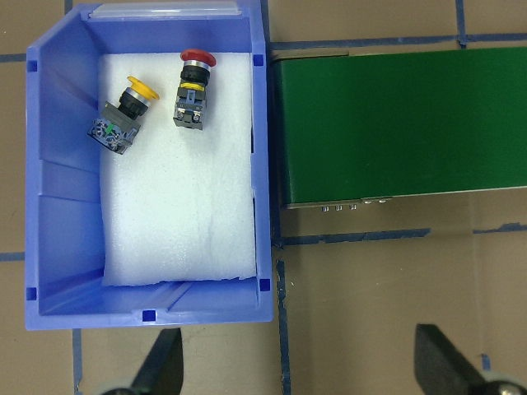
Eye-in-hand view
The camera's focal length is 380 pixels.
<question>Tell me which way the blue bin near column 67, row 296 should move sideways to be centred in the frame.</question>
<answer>Right.</answer>
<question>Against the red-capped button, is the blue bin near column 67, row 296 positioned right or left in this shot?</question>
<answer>Left.</answer>
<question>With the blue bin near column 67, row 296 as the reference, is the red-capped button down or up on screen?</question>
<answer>Up.</answer>
